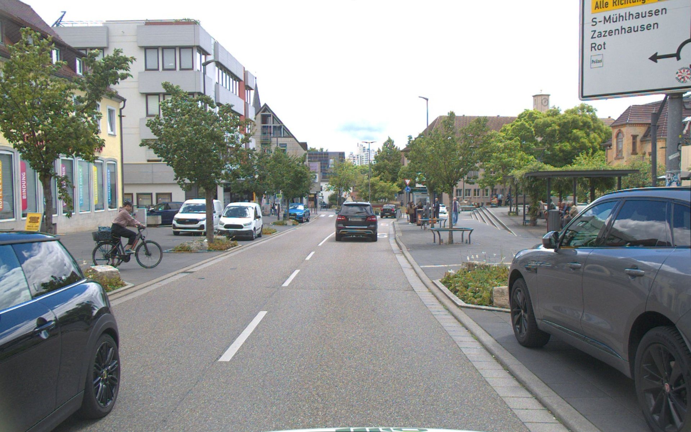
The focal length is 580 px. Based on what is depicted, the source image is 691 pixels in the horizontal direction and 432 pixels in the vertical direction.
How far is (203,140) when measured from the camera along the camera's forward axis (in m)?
20.5

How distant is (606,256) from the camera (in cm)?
476

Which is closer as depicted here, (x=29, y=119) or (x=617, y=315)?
(x=617, y=315)

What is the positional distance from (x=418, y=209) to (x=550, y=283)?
109ft

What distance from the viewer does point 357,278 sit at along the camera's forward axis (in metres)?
13.0

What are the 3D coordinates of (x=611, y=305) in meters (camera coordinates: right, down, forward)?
(2.04, 0.69, 4.55)

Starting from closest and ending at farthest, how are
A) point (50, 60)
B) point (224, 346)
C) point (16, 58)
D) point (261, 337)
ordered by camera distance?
point (224, 346), point (261, 337), point (16, 58), point (50, 60)

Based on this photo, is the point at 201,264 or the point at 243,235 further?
the point at 243,235

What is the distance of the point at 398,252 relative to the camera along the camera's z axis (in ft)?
67.5

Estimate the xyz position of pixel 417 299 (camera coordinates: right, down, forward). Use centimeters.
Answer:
(117, 147, 1026)

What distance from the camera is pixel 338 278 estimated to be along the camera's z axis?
13.1 meters

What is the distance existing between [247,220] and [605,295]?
23.8 metres

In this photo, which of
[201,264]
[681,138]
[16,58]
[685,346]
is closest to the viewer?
[685,346]

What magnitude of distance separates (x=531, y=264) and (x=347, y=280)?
6.45 m

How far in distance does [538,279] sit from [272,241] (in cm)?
2113

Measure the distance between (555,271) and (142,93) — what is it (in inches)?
1873

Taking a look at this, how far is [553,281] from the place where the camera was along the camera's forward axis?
18.9 feet

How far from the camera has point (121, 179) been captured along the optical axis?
3633 cm

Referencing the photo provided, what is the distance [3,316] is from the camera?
2.98 meters

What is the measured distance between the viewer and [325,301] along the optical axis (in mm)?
9711

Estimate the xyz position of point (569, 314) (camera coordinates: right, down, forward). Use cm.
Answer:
(201, 90, 536)

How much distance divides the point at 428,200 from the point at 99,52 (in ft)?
101
